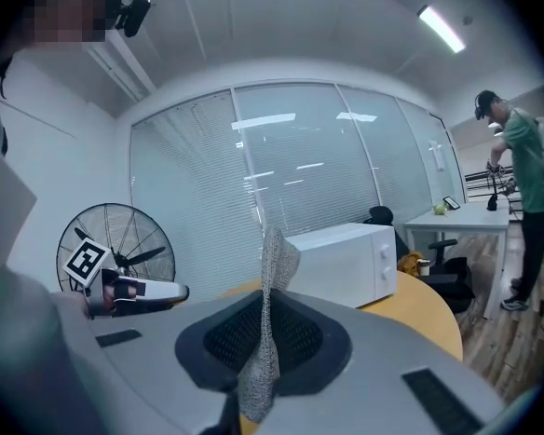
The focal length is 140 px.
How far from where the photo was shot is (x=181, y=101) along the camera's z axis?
0.937 metres

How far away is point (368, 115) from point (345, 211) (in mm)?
1149

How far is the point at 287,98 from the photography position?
1072 mm

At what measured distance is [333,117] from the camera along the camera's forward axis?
1112 mm

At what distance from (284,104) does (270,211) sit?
3.188 ft

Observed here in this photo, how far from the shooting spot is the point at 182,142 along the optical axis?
3.166ft

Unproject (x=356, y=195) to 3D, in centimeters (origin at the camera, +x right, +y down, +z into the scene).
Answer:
(71.8, -19.3, 110.2)

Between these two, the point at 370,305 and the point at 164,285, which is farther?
the point at 370,305

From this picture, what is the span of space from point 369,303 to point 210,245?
99.8 cm

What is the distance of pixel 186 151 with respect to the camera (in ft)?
3.180

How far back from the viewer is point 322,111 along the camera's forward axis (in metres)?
1.103

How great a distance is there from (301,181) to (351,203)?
0.469m

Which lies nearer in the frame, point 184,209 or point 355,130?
point 184,209

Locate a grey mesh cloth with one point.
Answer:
[268,328]

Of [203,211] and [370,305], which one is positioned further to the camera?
[203,211]

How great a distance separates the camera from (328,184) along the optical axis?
1.080 metres

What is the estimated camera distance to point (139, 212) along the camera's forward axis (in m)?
0.684

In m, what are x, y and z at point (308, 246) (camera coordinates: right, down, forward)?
(0.111, 0.087, 0.413)
